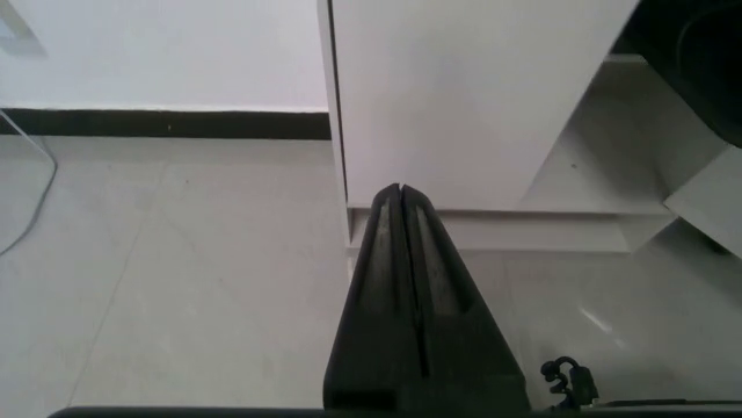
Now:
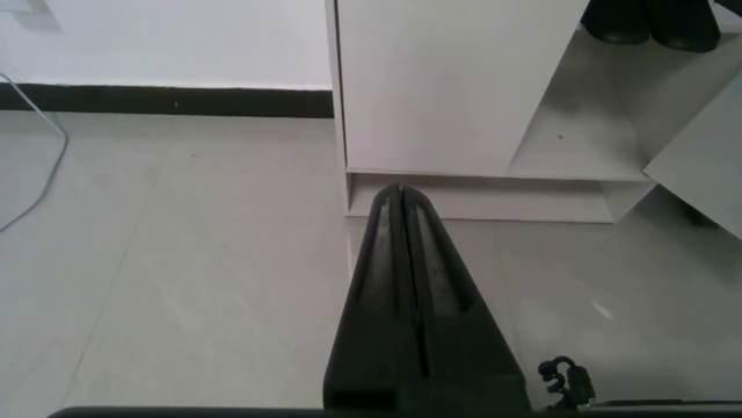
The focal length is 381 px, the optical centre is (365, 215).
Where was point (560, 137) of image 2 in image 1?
[574, 167]
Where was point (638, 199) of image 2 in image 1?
[656, 231]
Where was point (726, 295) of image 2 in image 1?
out of view
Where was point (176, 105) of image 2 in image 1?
[169, 128]
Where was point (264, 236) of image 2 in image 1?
[261, 270]
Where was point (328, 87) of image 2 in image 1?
[325, 108]
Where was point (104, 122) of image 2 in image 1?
[95, 146]
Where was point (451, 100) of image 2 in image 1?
[458, 139]
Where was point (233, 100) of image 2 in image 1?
[228, 123]
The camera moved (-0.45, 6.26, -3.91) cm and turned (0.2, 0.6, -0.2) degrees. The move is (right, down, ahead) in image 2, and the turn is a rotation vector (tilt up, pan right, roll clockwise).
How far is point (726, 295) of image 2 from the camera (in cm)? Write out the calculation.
Same point in image 1: out of view, so can't triangulate
Estimated depth ≈ 69.4 cm
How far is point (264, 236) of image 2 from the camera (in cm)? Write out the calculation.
Same point in image 1: (261, 270)
Lens distortion: small
With the camera's turn undone = (261, 270) rotated by (-0.2, -0.6, 0.2) degrees = (256, 271)
Shift in y = 271 − 236 = 35 px
Pixels from centre = 271 − 215 = 56 px
Depth = (focal length × move down − pixels from centre × move ahead) / shift = (381 × 6.26 − 56 × (-3.91)) / 35 = (2385.06 − (-218.96)) / 35 = 2604.02 / 35 = 74.4 cm
